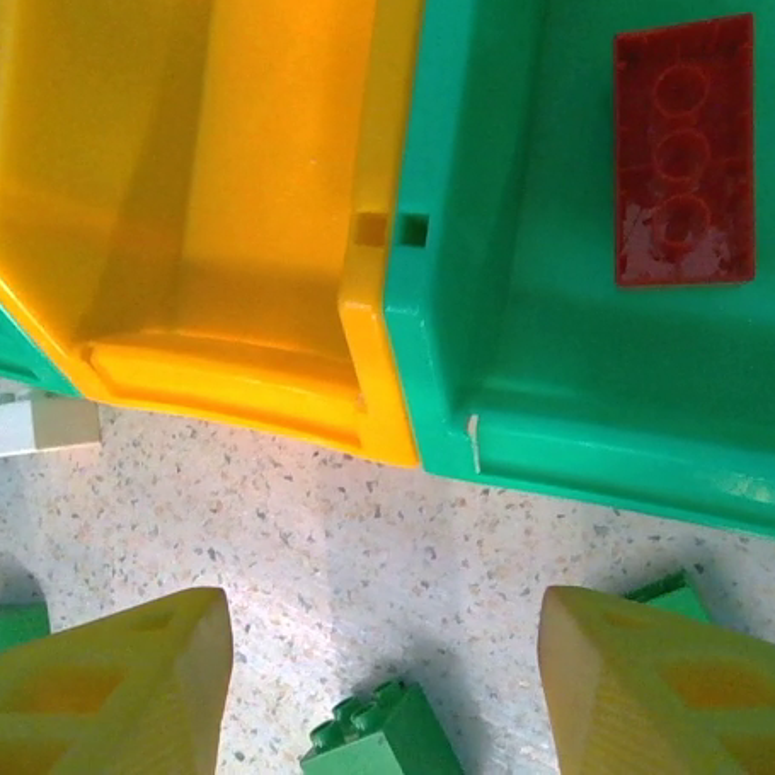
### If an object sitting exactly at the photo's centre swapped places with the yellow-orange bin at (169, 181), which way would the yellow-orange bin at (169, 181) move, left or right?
right

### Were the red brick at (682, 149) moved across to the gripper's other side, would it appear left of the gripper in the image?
yes

